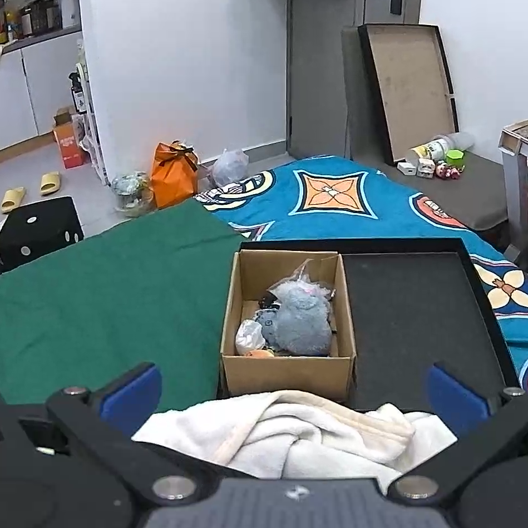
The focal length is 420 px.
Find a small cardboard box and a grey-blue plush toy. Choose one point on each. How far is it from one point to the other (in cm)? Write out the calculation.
Small cardboard box: at (326, 377), depth ≈ 43.8 cm
Grey-blue plush toy: at (301, 332), depth ≈ 49.2 cm
Gap across the image ≈ 4.9 cm
Depth gap = 49.2 - 43.8 = 5.4 cm
Total distance = √(gap across the image² + depth gap²) = √(4.9² + 5.4²) = 7.3 cm
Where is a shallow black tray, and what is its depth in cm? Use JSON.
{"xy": [419, 304], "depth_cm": 61.5}
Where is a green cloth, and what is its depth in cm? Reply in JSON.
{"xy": [138, 291], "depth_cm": 65.0}
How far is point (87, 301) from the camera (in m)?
0.630
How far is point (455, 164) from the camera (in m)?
1.029
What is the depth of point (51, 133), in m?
2.205
